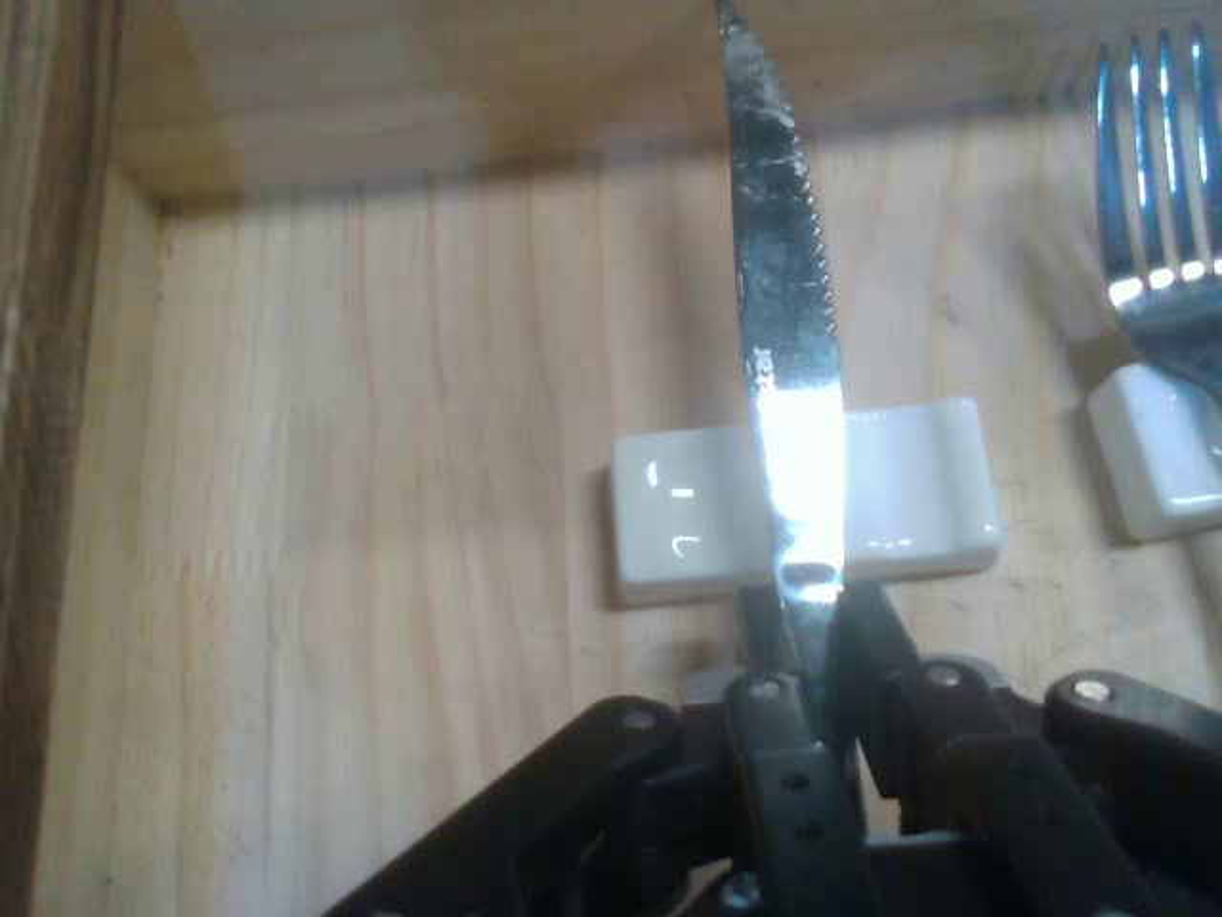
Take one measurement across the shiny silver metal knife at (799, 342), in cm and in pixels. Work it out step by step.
True span ≈ 1.4 cm
Opposite edges: (744, 349), (835, 339)
Span in pixels = √((835 - 744)² + (349 - 339)²) = 92 px
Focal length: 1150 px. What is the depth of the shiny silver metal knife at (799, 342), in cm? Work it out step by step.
Depth = focal length × true span / span in pixels = 1150 × 1.4 / 92 = 17.5 cm
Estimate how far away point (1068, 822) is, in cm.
10.2
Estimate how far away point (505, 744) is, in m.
0.234
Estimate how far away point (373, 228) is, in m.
0.278
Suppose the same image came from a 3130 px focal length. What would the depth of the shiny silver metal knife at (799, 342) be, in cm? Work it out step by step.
Depth = focal length × true span / span in pixels = 3130 × 1.4 / 92 = 47.6 cm
